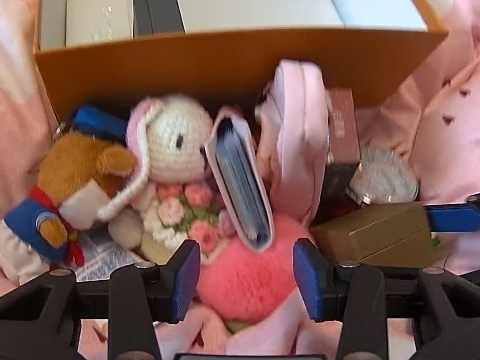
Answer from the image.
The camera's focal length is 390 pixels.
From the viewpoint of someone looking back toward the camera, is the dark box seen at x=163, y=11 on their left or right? Right
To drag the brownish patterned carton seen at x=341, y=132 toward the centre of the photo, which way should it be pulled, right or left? Left
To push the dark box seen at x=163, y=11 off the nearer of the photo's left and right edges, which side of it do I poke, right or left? Right
